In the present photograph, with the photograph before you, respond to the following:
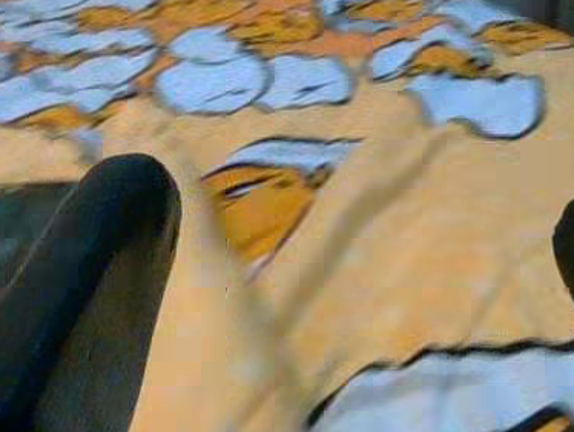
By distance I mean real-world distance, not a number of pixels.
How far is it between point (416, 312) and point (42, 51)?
554 millimetres

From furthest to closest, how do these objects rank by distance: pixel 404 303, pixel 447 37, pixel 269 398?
pixel 447 37 → pixel 404 303 → pixel 269 398

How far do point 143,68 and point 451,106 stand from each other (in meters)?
0.31

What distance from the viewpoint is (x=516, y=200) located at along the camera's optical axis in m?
0.36

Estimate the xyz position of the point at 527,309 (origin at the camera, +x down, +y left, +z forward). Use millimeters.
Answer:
(44, -113, 292)

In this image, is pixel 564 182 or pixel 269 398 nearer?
pixel 269 398

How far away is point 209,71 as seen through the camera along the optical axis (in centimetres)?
59.5

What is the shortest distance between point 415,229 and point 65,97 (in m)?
0.36

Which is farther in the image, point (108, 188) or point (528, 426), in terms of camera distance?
point (528, 426)

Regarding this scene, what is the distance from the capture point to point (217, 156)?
430 mm

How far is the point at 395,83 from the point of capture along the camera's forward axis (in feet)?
1.72

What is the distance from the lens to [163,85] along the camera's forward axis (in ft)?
1.87

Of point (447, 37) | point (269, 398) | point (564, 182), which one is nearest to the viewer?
point (269, 398)

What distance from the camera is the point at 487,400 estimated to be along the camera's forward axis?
0.26 metres

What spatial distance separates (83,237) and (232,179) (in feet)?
1.06

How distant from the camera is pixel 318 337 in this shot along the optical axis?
28.8 cm

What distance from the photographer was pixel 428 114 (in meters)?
0.46

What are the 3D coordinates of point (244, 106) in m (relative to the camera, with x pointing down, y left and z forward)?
(-0.091, 0.035, 0.517)

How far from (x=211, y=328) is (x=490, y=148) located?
25.5 centimetres

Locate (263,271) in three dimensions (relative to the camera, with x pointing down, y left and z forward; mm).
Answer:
(28, 12, 318)

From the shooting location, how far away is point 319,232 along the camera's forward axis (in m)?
0.34

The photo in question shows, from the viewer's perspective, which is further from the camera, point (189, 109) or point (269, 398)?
point (189, 109)

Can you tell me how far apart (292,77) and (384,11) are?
23.5 centimetres
